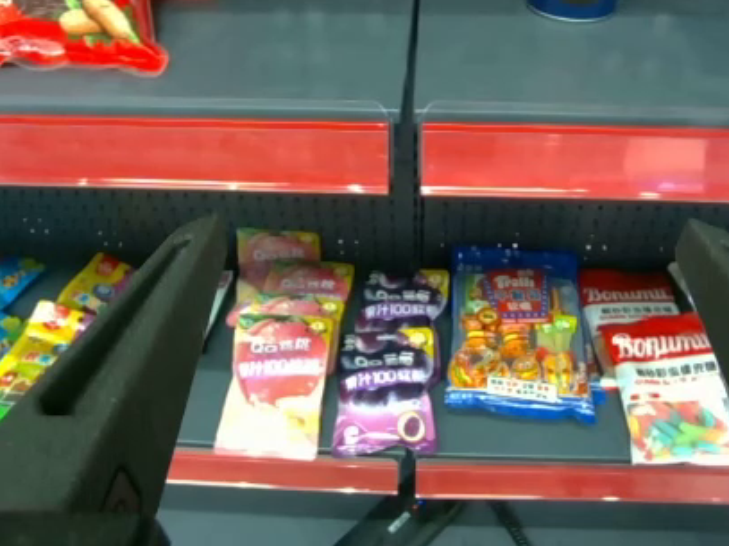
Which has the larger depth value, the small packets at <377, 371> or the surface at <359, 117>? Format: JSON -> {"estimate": "small packets at <377, 371>"}
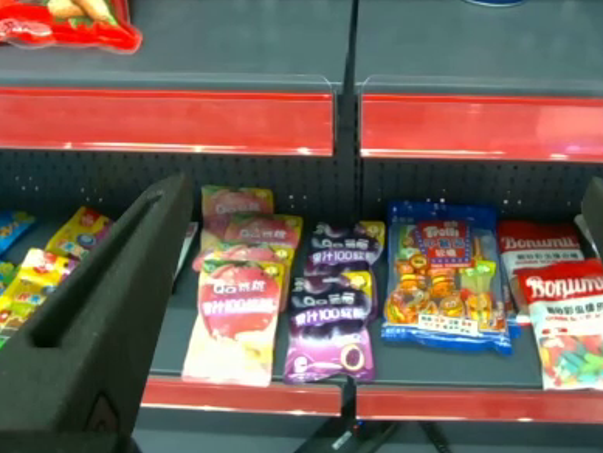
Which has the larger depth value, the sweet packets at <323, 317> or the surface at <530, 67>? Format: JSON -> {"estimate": "sweet packets at <323, 317>"}
